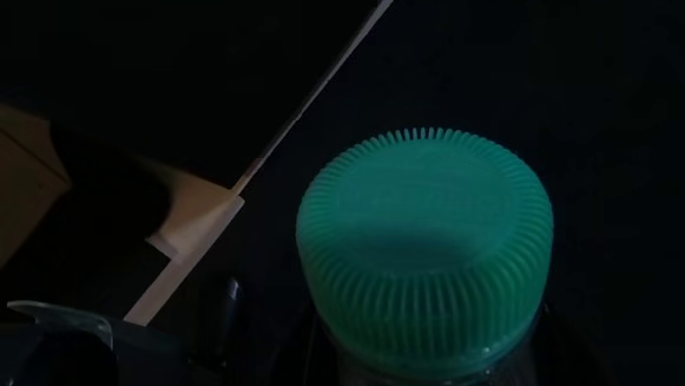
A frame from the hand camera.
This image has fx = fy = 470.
What does the green ribbed cap measure across?
A) 3.6 cm B) 1.9 cm

A

Give me the depth of the green ribbed cap.
A) 4.1 cm B) 6.6 cm

B

